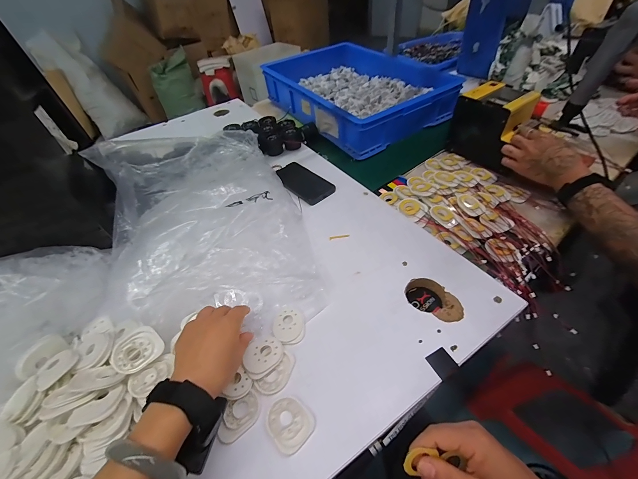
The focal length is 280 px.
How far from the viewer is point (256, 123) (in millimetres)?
848

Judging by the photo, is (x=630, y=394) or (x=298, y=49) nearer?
(x=630, y=394)

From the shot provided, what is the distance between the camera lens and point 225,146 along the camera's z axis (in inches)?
26.47

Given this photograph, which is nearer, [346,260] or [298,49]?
[346,260]

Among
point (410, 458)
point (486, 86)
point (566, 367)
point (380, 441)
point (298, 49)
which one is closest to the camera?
point (410, 458)

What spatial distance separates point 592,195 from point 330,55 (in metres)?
1.02

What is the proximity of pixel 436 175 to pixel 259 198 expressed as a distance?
0.41 m

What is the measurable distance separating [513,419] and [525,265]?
0.65 meters

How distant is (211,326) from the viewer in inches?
12.77

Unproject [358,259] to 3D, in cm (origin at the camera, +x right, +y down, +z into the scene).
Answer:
(7.1, 3.7, 49.5)

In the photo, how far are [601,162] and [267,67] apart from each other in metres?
1.02

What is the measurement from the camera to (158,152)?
77.7cm

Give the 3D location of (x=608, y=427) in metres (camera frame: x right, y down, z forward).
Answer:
(0.703, 0.456, 0.668)

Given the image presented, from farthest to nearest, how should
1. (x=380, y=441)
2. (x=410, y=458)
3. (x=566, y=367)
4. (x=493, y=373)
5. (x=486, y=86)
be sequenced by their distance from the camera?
(x=493, y=373) → (x=486, y=86) → (x=566, y=367) → (x=380, y=441) → (x=410, y=458)

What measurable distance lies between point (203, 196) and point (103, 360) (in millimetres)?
279

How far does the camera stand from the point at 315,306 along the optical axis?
436mm

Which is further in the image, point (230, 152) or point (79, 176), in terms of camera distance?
point (230, 152)

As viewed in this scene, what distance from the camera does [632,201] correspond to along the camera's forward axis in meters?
0.71

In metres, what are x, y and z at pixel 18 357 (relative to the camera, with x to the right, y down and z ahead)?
(-0.407, 0.160, 0.372)

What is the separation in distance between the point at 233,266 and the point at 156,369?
0.549 ft

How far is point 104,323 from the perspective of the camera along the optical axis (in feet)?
1.49

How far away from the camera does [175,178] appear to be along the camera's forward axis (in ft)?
2.11

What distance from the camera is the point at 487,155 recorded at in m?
0.66
